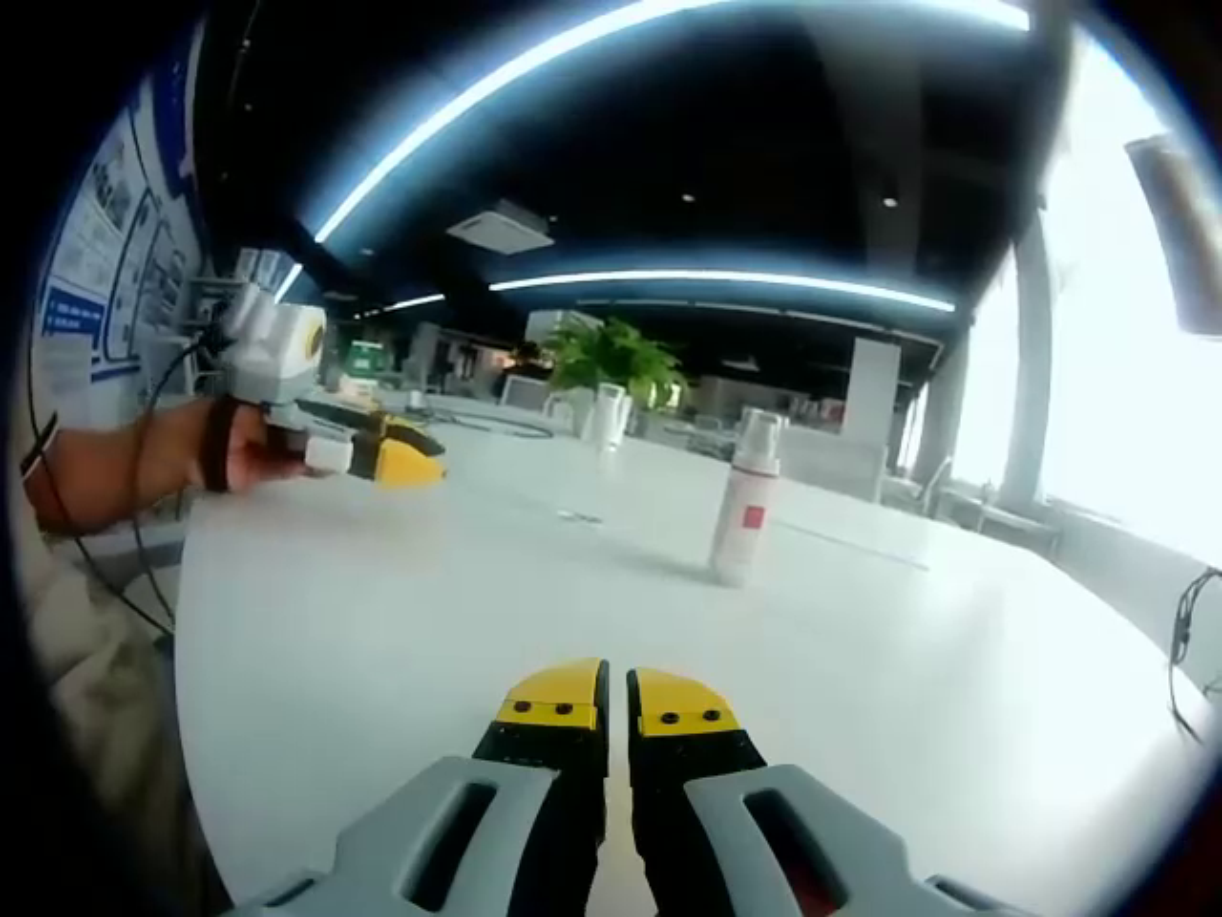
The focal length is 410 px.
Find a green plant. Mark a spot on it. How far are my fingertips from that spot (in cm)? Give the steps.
Where the fingertips would meet: at (659, 637), depth: about 12.8 cm
Green plant: at (608, 352), depth: about 92.3 cm
Ahead = object depth - fingertip depth = 92.3 - 12.8 = 79.5 cm
Right of the fingertips: about -5.2 cm
Down from the fingertips: about -33.3 cm
Straight-line distance = sqrt(ahead^2 + right^2 + down^2) = sqrt(79.5^2 + (-5.2)^2 + (-33.3)^2) = 86.3 cm
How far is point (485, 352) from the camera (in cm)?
461.2
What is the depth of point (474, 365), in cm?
462.5
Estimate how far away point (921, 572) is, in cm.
36.6
